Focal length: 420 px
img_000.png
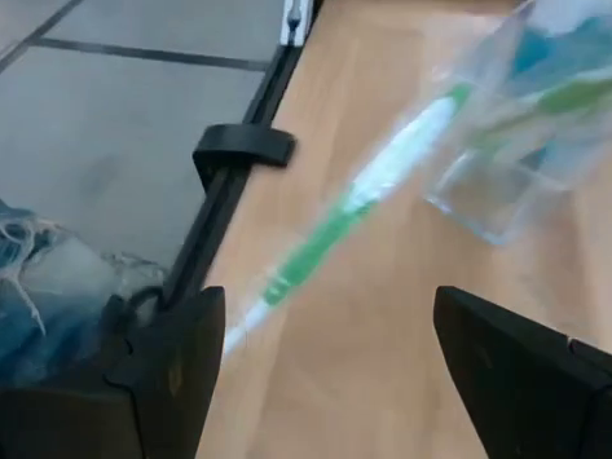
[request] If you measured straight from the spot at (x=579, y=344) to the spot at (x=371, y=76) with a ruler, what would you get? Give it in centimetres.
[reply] distance from the spot at (x=579, y=344) to the spot at (x=371, y=76) is roughly 25.0 centimetres
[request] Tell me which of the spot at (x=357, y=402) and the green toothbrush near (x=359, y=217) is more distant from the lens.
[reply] From the camera's viewpoint, the farther of the spot at (x=357, y=402) and the green toothbrush near (x=359, y=217) is the green toothbrush near (x=359, y=217).
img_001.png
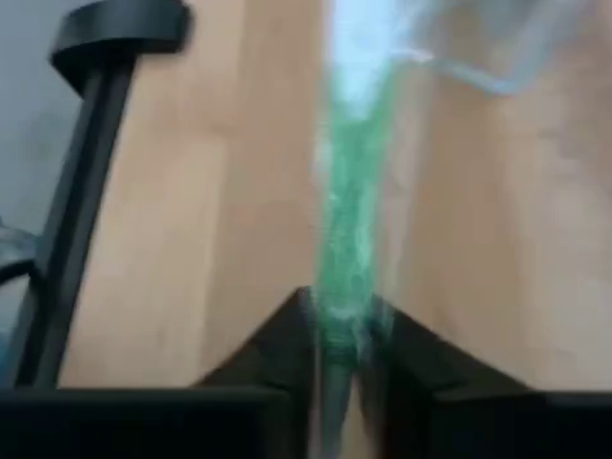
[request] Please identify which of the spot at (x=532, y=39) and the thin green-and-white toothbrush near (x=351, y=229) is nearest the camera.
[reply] Checking the spot at (x=532, y=39) against the thin green-and-white toothbrush near (x=351, y=229), the one with less depth is the thin green-and-white toothbrush near (x=351, y=229).
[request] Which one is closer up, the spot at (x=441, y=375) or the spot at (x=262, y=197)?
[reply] Comparing the spot at (x=441, y=375) with the spot at (x=262, y=197), the nearer to the camera is the spot at (x=441, y=375).
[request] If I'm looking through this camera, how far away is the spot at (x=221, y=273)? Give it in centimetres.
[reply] The spot at (x=221, y=273) has a depth from the camera of 11.6 centimetres.
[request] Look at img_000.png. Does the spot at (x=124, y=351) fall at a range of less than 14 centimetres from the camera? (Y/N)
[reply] Y
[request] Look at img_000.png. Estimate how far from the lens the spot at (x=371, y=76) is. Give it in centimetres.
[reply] The spot at (x=371, y=76) has a depth from the camera of 28.9 centimetres.
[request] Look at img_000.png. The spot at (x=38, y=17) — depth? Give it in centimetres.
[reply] The spot at (x=38, y=17) appears at a camera distance of 188.4 centimetres.
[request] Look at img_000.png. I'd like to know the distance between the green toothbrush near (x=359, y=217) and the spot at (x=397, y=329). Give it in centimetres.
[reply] The green toothbrush near (x=359, y=217) and the spot at (x=397, y=329) sit about 6.2 centimetres from each other.
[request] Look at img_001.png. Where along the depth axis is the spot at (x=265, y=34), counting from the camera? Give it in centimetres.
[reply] From where the picture was taken, the spot at (x=265, y=34) is about 15.3 centimetres away.
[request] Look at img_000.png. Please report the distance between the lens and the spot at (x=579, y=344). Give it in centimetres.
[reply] From the lens, the spot at (x=579, y=344) is about 7.4 centimetres away.
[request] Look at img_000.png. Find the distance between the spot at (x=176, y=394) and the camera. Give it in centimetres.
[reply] In camera coordinates, the spot at (x=176, y=394) has a depth of 7.2 centimetres.
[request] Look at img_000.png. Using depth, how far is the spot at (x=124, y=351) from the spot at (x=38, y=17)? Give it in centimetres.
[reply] As the crow flies, the spot at (x=124, y=351) to the spot at (x=38, y=17) is 241.6 centimetres.
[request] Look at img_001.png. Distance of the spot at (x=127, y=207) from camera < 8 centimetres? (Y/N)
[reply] N
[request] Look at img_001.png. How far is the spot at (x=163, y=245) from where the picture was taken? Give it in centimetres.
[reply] The picture puts the spot at (x=163, y=245) at a depth of 12.1 centimetres.
